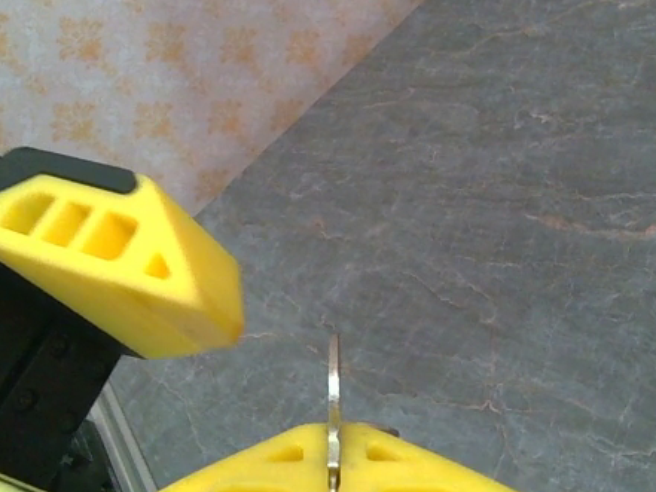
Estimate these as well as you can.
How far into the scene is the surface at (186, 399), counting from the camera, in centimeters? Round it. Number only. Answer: 55
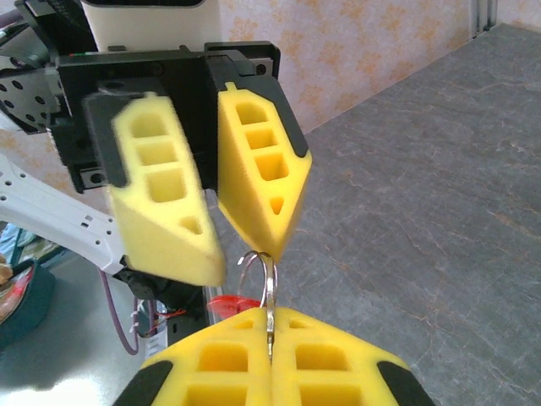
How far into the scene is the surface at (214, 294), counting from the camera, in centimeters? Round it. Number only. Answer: 53
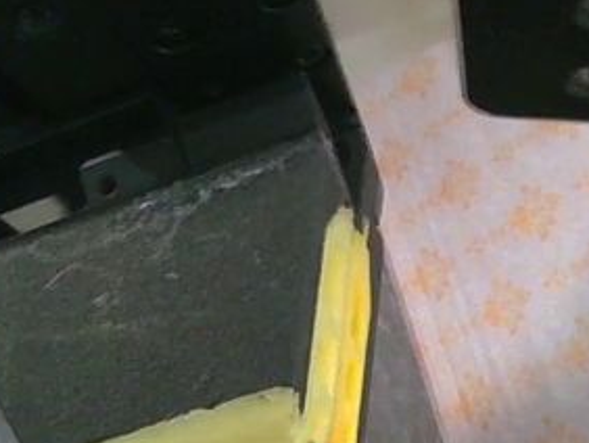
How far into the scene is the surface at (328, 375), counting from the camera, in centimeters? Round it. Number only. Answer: 11
